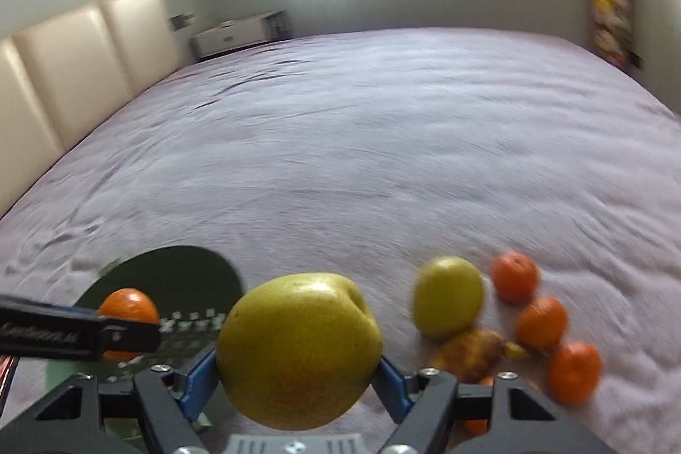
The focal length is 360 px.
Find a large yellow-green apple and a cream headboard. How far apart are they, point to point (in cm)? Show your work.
Large yellow-green apple: at (300, 344), depth ≈ 10.8 cm
Cream headboard: at (15, 106), depth ≈ 80.2 cm
Difference in the image plane ≈ 108.3 cm
Depth difference = 80.2 - 10.8 = 69.4 cm
Distance = sqrt(difference in the image plane^2 + depth difference^2) = sqrt(108.3^2 + 69.4^2) = 128.6 cm
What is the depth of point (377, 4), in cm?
166.9
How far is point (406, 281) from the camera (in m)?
0.330
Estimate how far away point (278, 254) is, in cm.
40.1
